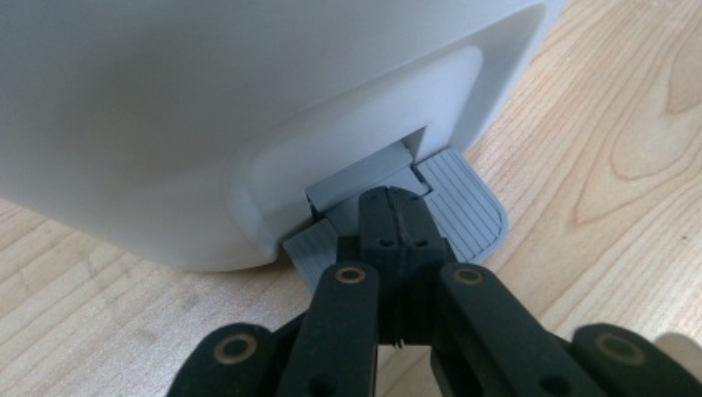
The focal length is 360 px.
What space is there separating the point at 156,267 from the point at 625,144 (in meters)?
0.182

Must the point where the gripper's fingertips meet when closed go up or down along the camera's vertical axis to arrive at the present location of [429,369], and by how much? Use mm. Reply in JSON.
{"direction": "down", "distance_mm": 45}

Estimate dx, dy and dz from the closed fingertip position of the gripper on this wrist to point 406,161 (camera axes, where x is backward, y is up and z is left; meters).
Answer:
(-0.004, 0.020, -0.008)

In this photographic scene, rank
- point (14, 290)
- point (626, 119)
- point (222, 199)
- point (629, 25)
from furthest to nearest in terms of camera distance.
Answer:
point (629, 25)
point (626, 119)
point (14, 290)
point (222, 199)

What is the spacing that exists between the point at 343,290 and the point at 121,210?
0.042m

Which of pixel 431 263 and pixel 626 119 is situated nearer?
pixel 431 263

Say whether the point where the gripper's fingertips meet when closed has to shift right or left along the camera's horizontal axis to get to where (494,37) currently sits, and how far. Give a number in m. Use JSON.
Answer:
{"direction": "right", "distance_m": 0.022}

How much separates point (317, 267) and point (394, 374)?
46 millimetres

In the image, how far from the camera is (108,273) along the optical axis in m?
0.121

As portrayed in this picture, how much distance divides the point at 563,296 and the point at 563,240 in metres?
0.020

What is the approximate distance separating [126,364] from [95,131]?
9.5 centimetres

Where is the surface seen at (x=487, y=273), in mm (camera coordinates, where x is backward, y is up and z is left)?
(-72, -15, -27)

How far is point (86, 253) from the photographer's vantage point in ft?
0.408

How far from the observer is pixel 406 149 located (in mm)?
117

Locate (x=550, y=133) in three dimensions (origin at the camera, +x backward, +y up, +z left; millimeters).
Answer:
(-144, 26, -80)

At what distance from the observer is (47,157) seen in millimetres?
48

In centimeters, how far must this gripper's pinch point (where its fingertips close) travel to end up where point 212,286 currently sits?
6.0

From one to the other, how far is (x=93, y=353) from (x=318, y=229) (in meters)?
0.084

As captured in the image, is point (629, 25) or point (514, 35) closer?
point (514, 35)

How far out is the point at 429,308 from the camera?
7.9cm

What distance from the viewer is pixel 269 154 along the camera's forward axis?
0.069 meters

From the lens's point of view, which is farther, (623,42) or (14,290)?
(623,42)

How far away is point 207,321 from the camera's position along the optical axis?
0.377 ft

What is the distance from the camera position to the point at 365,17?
48 mm

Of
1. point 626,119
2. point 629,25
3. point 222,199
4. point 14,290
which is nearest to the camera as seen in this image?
point 222,199

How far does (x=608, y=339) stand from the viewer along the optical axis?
2.22 inches

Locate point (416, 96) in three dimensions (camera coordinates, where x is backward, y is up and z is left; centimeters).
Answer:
(-8.7, 2.5, -1.6)
